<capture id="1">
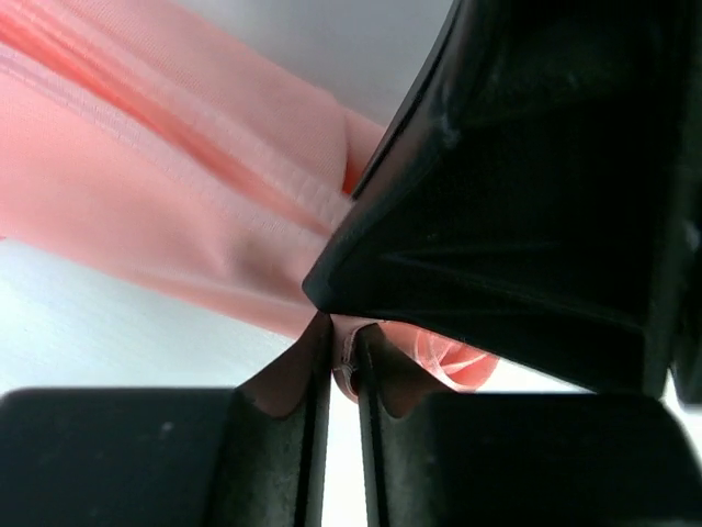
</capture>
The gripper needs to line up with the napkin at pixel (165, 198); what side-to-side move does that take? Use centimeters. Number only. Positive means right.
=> -5.4
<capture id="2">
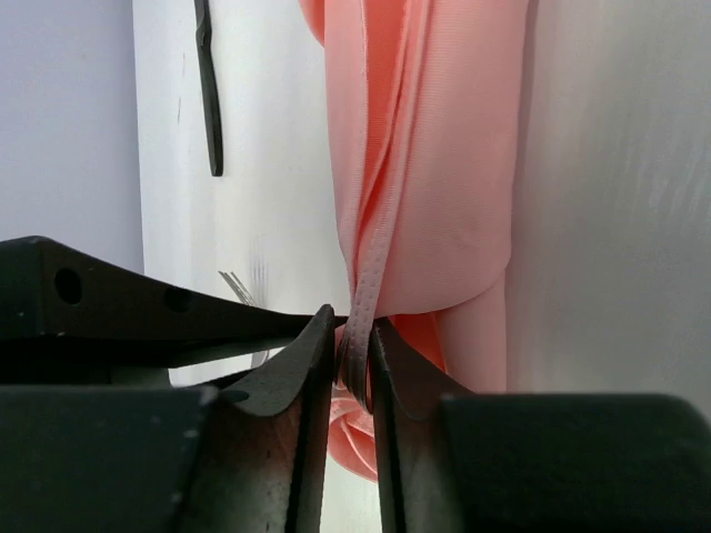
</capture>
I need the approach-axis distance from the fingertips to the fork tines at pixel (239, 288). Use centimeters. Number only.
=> 10.2
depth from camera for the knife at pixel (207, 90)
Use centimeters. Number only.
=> 31.4
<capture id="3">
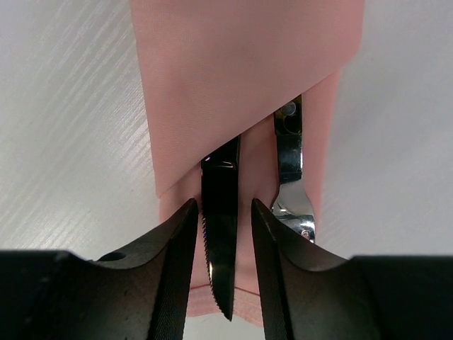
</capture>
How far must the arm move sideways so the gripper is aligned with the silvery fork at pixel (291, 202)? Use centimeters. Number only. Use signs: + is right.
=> 3.7
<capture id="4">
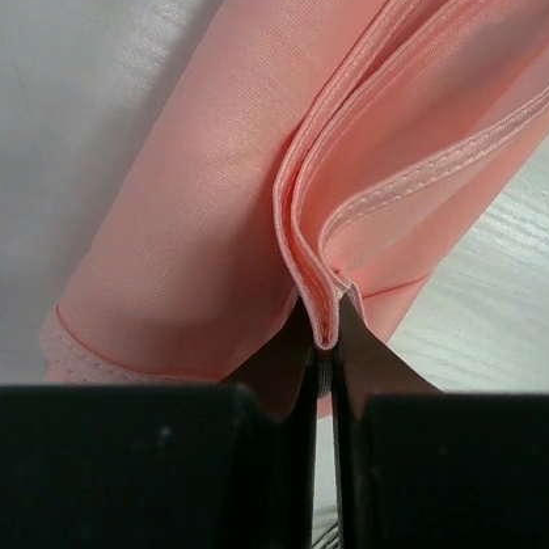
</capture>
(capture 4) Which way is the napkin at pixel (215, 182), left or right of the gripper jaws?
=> left
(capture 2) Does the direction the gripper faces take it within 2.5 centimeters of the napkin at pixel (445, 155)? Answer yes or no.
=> No.
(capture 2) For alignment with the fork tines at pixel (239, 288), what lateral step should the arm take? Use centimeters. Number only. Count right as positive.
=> -8.1
